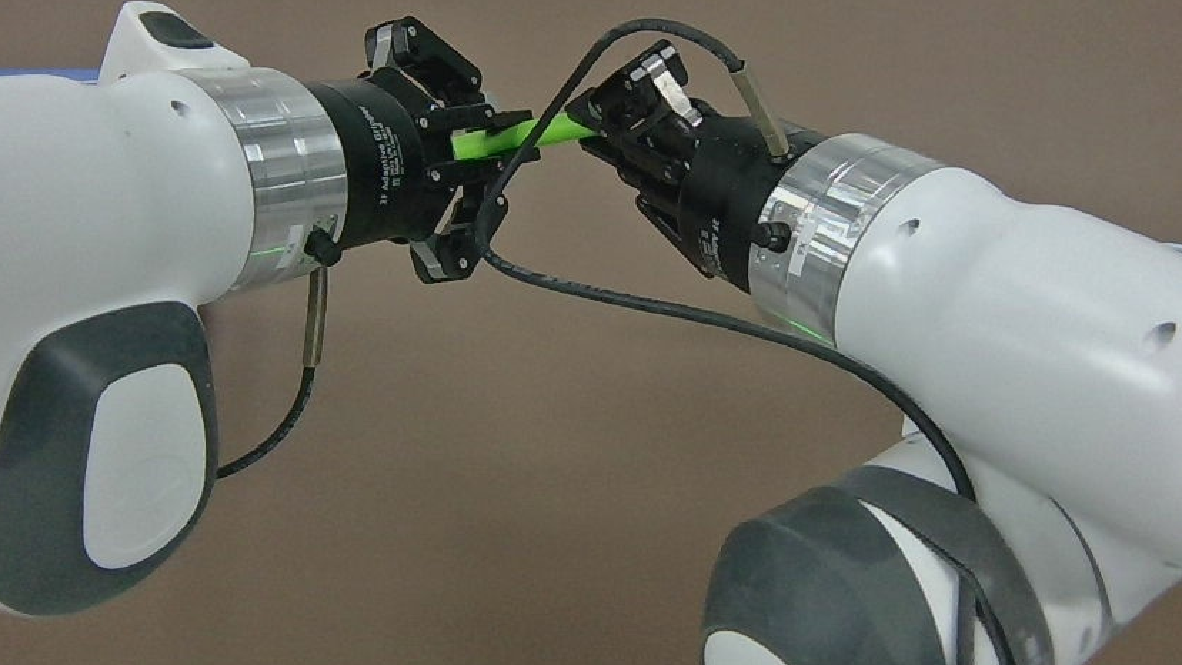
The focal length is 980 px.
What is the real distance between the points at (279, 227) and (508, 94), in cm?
54.8
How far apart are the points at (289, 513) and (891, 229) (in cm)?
68.2
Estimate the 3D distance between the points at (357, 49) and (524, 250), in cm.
24.3
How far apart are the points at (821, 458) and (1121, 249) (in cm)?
59.4
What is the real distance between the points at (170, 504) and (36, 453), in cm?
5.3
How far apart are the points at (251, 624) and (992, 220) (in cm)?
74.6
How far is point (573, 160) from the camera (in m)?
0.894
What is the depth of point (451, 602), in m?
0.829
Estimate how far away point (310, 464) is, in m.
0.849
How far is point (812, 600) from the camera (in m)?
0.294
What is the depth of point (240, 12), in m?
0.901
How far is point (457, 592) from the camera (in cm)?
83.1
